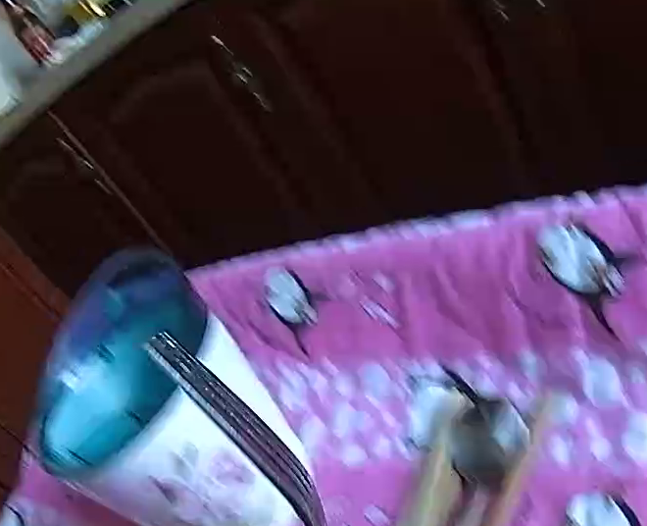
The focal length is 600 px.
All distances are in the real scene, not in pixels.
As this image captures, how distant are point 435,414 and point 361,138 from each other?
0.71m

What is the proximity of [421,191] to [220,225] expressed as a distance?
0.40 metres

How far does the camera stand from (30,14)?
1260 mm

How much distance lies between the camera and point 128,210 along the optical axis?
3.921 feet

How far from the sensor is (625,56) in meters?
0.74

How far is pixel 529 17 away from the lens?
29.83 inches

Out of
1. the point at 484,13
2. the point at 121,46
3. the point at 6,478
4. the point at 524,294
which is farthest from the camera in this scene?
the point at 6,478

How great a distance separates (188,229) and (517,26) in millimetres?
729

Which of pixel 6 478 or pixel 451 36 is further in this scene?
pixel 6 478

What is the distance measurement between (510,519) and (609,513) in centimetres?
4.6

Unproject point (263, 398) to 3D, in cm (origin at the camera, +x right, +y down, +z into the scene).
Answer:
(-3.2, 7.1, 31.2)

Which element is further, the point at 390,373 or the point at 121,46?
the point at 121,46

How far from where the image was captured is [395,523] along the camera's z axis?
0.27 metres

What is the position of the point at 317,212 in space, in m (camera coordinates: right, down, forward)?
(-0.011, -0.091, 1.089)

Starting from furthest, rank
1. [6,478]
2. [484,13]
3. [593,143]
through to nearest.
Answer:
[6,478] → [593,143] → [484,13]

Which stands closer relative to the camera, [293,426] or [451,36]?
[293,426]

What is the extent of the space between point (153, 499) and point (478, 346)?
0.613ft

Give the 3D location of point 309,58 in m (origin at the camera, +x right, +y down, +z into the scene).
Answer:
(-0.020, -0.317, 0.895)

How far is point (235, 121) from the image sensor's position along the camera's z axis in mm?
1002

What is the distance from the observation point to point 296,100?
37.37 inches

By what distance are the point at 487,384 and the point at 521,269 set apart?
2.50 inches

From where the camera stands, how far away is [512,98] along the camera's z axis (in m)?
0.85

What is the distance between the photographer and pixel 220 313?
1.456ft
